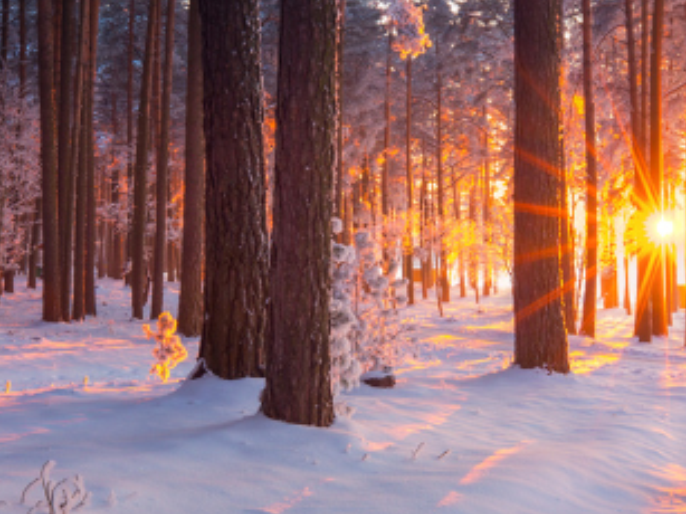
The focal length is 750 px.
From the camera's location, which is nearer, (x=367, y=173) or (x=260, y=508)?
(x=260, y=508)

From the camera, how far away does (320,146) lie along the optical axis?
5.34 meters

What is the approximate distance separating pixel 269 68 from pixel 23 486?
23.2 meters

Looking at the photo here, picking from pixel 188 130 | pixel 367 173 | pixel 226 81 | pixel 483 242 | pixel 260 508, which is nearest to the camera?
pixel 260 508

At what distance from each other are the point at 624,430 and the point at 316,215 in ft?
11.2

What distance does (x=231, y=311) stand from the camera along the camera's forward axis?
6.11m

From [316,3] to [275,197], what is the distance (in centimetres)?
137

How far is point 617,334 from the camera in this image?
19.8 metres

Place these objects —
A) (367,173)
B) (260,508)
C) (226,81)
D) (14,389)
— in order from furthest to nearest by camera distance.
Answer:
(367,173), (14,389), (226,81), (260,508)

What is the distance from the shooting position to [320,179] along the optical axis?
5314 mm

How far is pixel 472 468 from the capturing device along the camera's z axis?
16.3ft

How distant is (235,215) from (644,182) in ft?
42.4

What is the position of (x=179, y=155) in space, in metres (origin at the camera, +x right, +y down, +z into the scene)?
(-8.50, -5.23, 39.53)

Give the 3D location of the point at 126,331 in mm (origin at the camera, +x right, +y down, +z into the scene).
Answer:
(-4448, 1556, 15394)

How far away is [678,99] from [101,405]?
63.7 ft

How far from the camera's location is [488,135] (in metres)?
31.5

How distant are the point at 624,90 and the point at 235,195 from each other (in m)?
17.6

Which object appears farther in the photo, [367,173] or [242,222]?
[367,173]

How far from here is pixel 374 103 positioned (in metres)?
31.1

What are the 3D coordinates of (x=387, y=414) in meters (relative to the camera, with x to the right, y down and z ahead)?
(0.39, 1.40, 6.60)

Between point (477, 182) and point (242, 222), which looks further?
point (477, 182)

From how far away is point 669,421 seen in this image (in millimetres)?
7235

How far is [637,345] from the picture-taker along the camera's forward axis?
50.9 feet
